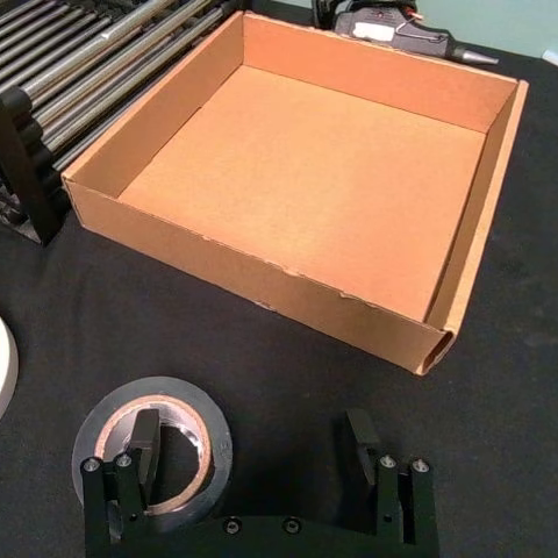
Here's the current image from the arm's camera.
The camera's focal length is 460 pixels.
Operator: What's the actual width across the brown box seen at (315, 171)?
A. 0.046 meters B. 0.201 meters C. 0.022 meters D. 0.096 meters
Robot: B
